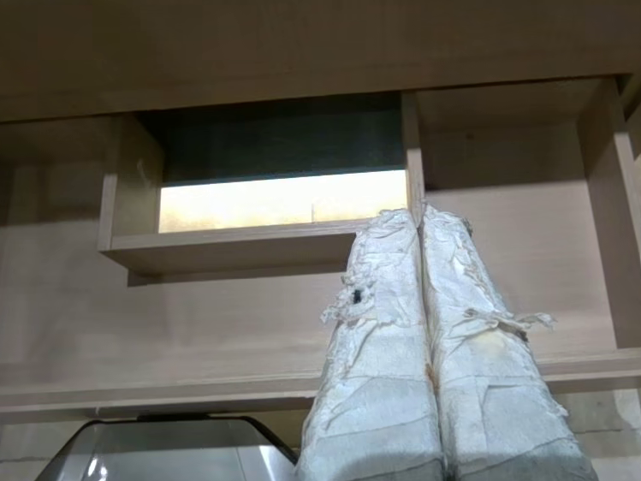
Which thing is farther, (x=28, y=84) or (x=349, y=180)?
(x=349, y=180)

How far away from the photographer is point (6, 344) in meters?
0.823

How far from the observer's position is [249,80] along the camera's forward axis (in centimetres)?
66.2

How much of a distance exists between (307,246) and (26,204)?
468 mm

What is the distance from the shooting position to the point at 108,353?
0.798 metres

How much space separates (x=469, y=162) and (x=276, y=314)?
365 millimetres

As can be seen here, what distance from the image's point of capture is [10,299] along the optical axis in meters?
0.844

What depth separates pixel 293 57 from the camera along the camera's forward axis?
0.618 metres

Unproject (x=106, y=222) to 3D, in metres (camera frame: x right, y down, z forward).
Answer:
(-0.271, -0.022, 0.733)

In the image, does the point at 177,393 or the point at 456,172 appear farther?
the point at 456,172

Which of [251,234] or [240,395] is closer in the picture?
[240,395]

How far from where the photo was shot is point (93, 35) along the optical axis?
0.583m

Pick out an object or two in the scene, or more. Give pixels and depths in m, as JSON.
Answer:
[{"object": "drawer", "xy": [74, 328], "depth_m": 0.816}]

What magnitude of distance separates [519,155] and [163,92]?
0.509 m

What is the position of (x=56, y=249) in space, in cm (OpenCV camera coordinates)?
(-39.3, 1.4, 86.0)

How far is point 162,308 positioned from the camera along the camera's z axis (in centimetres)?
80.8

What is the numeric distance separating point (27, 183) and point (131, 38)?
16.73 inches

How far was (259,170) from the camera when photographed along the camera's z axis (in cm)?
91.5
